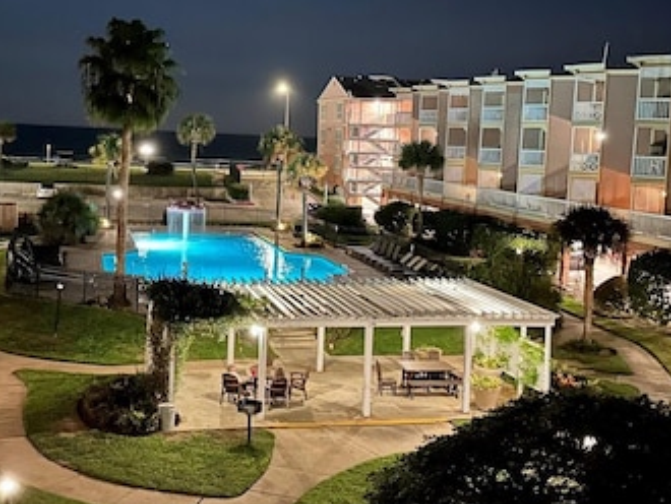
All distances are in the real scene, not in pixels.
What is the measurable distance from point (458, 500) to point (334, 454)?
11.3 metres

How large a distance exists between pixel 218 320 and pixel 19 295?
12.5m

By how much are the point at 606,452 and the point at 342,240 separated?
134ft

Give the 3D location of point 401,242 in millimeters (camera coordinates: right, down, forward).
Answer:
(3156, -463, 41907)

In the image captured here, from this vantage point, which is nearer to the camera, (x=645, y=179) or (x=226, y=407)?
(x=226, y=407)

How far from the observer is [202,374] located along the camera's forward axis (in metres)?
22.7

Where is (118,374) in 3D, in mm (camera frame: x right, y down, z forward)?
(-5485, 3103, 21979)

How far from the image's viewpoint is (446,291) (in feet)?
78.4

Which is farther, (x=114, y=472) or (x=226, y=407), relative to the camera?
(x=226, y=407)

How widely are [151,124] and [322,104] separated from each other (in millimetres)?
48953

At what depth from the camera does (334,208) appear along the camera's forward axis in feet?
178

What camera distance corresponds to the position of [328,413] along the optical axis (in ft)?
66.4

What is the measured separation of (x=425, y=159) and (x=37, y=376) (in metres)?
31.5

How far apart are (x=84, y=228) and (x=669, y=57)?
90.0ft

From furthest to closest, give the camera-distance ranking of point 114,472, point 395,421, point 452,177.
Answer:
1. point 452,177
2. point 395,421
3. point 114,472

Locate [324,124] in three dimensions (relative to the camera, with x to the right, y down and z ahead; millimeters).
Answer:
(-978, -11006, 74692)

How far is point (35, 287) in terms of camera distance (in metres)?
28.7

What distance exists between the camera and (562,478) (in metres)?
6.64

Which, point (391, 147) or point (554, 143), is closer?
point (554, 143)

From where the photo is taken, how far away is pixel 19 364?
74.7 ft

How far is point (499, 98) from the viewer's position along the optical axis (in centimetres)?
5020

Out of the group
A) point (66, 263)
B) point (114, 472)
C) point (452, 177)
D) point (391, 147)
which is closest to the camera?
point (114, 472)

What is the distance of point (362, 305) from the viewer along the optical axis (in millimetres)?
21274
